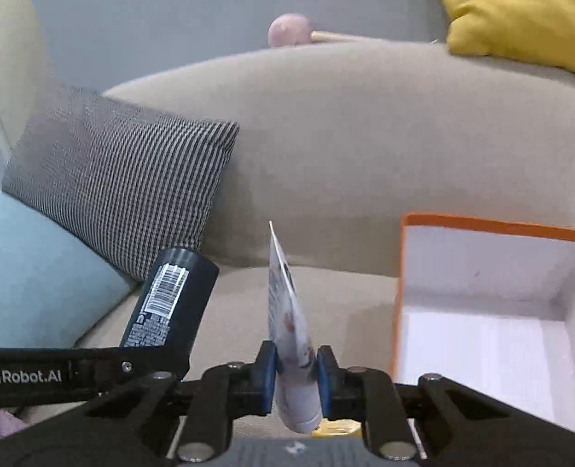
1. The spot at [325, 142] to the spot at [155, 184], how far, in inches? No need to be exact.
approximately 9 inches
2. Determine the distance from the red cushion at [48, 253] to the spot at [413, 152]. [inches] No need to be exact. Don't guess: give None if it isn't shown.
None
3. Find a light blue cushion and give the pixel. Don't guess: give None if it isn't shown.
[18, 273]
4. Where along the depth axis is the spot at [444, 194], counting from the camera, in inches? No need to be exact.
approximately 15 inches
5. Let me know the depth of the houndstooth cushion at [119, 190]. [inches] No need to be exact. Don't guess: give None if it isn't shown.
approximately 18 inches
